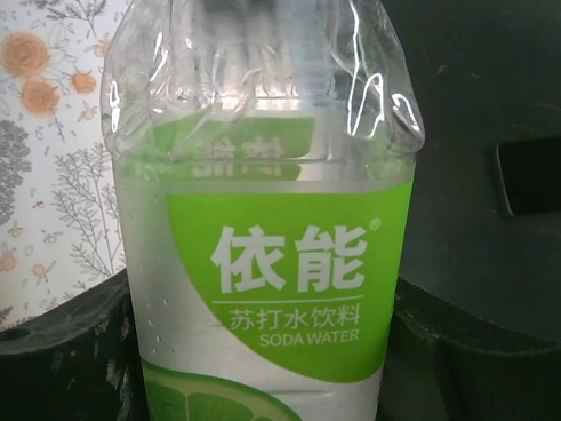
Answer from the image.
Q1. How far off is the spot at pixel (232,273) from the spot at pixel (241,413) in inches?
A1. 1.2 inches

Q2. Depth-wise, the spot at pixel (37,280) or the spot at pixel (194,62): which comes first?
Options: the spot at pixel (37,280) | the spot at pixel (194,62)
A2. the spot at pixel (194,62)

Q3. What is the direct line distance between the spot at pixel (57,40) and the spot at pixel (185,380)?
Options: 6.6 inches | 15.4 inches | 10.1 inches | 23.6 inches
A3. 15.4 inches

